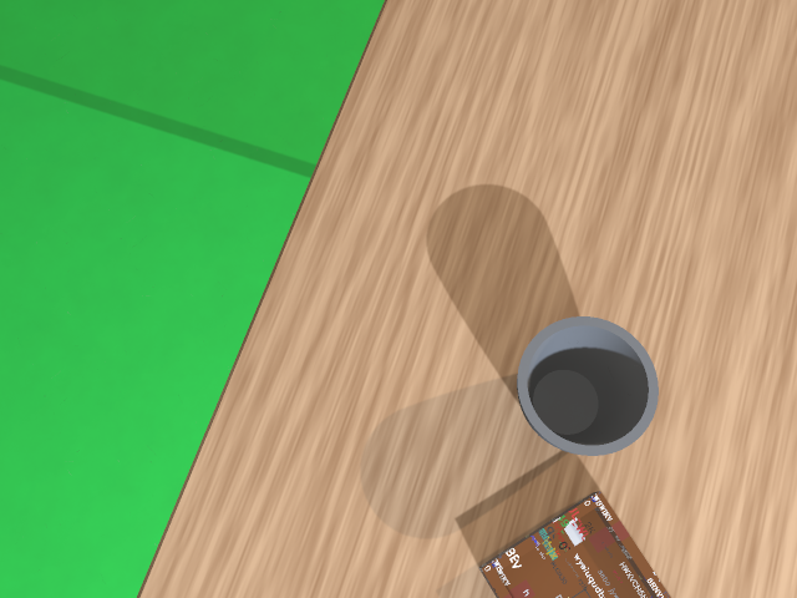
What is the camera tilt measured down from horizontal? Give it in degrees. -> 73 deg.
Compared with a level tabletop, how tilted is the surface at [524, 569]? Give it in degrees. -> 0 deg.
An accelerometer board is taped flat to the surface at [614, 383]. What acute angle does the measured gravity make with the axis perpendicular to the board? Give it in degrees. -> 76 deg.
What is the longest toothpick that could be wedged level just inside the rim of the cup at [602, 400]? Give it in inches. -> 2 inches.
